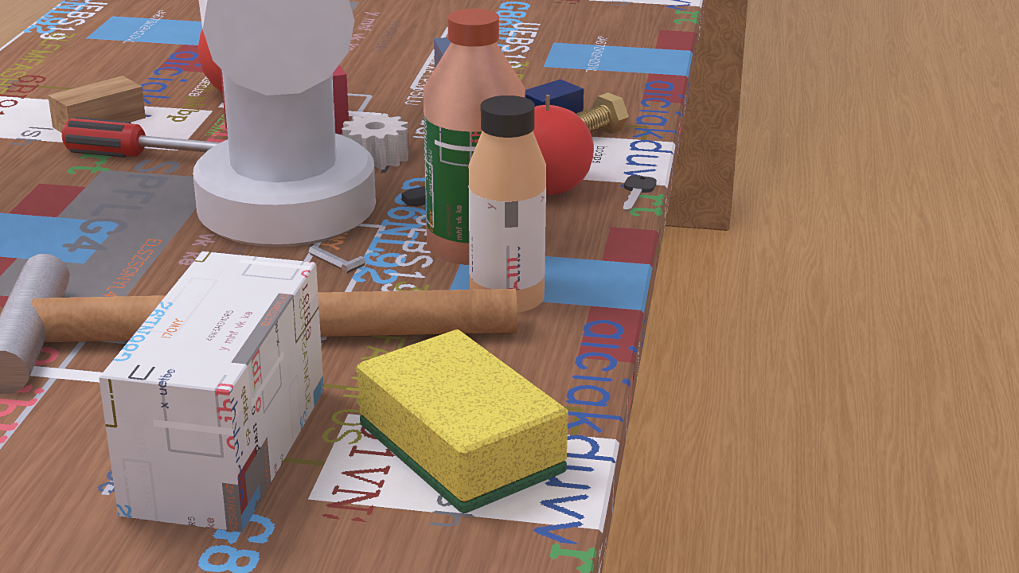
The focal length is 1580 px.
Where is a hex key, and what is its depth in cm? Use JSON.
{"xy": [337, 260], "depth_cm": 95.8}
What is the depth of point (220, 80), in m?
1.172
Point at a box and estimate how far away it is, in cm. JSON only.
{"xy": [214, 391], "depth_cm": 69.3}
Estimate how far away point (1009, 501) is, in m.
2.071
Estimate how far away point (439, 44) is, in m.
1.170
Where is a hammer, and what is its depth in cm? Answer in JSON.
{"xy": [122, 316], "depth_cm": 86.6}
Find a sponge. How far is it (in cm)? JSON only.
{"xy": [462, 419], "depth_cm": 74.6}
